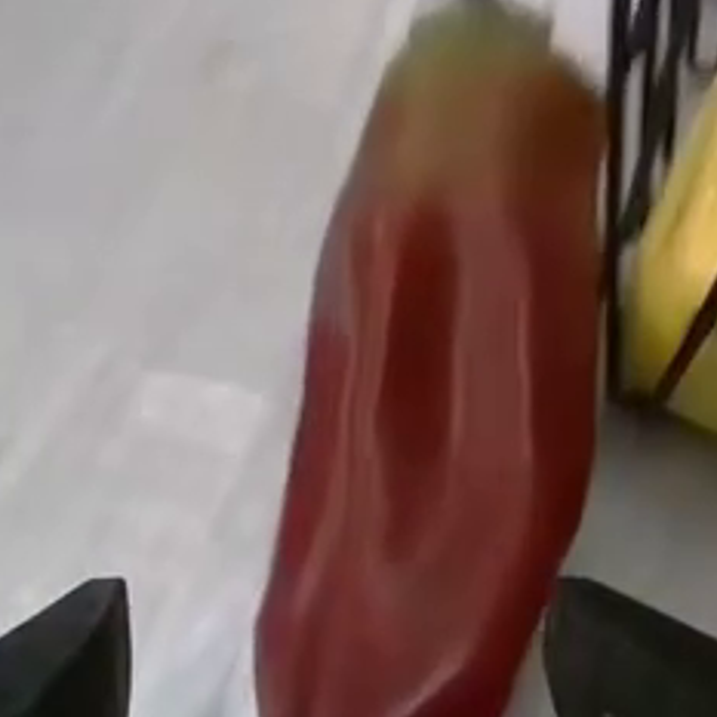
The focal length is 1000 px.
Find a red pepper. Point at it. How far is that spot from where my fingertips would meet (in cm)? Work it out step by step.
Where the fingertips would meet: at (339, 630), depth ~ 11.0 cm
Red pepper: at (453, 343), depth ~ 12.2 cm
Ahead = object depth - fingertip depth = 12.2 - 11.0 = 1.2 cm
Right of the fingertips ~ 1.5 cm
Down from the fingertips ~ -3.3 cm
Straight-line distance = sqrt(ahead**2 + right**2 + down**2) = sqrt(1.2**2 + 1.5**2 + (-3.3)**2) = 3.8 cm
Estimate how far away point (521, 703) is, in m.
0.13
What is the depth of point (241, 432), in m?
0.16
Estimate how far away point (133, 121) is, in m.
0.19
